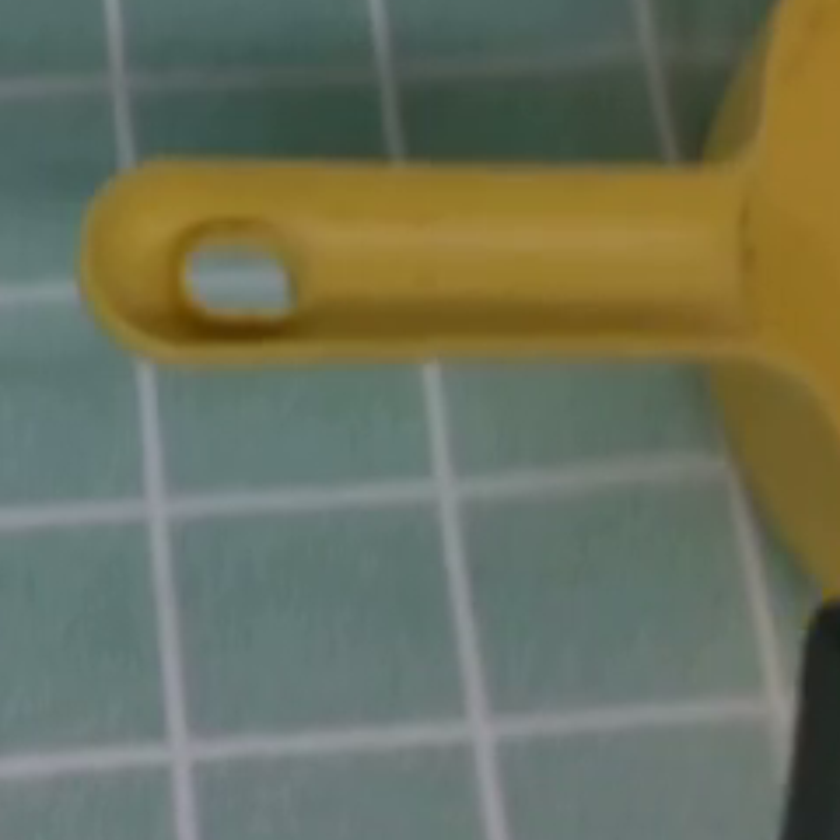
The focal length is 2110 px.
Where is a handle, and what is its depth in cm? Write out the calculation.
Position in the image: (404, 264)
Opposite edges: (416, 166), (416, 358)
Apparent size = 358 - 166 = 192 px
Physical size ≈ 2.8 cm
Depth = focal length · physical size / apparent size = 2110 · 2.8 / 192 = 30.8 cm
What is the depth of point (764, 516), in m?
0.35
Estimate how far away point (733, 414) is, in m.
0.35
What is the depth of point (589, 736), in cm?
34.0
